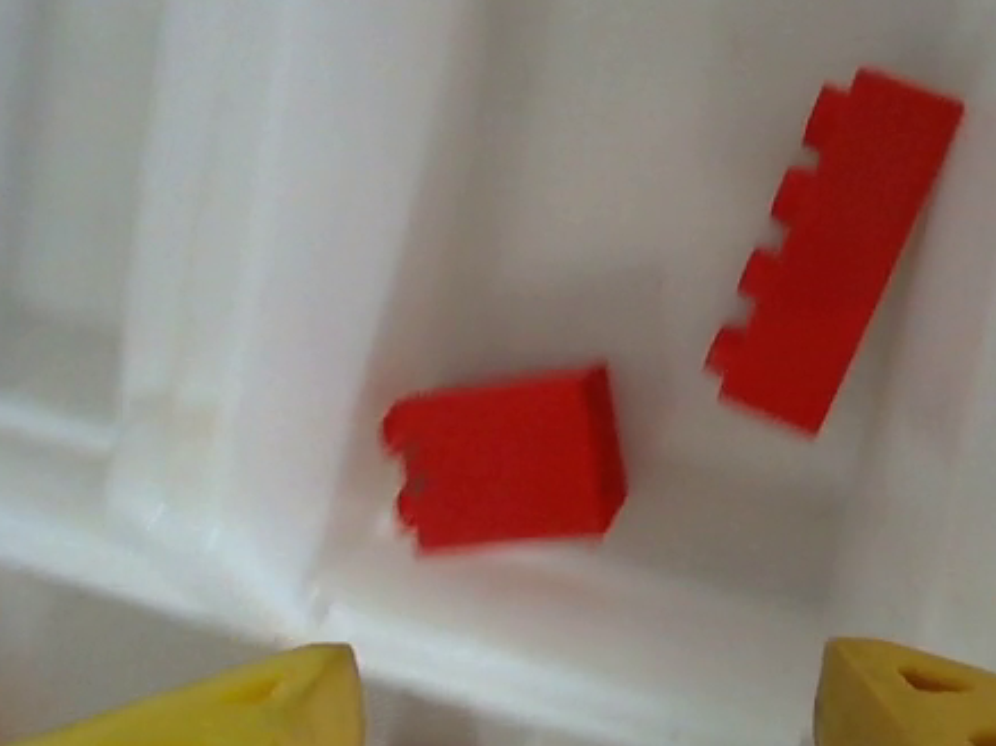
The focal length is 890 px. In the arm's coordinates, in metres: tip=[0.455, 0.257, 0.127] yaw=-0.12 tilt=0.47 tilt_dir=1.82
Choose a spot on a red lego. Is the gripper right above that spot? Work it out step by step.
Red lego: at (516, 459)
Spot straight below the gripper: (673, 504)
Offset right in the picture ~ -0.027 m
Offset up in the picture ~ 0.014 m
Picture right, in the arm's axes = (cos(yaw), sin(yaw)) = (cos(-0.12), sin(-0.12)) = (0.993, -0.120)
Picture up, in the arm's axes = (-sin(yaw), cos(yaw)) = (0.120, 0.993)
Move = offset right * picture right + offset up * picture up = -0.027 * (0.993, -0.120) + 0.014 * (0.120, 0.993) = (-0.025, 0.017) m
Target = tip + move = (0.455, 0.257) + (-0.025, 0.017) = (0.430, 0.274) m
Distance to move = sqrt((-0.025)**2 + 0.017**2) = 0.030 m
Lined up (within 0.02 m)? 0.030 >= 0.02, so no
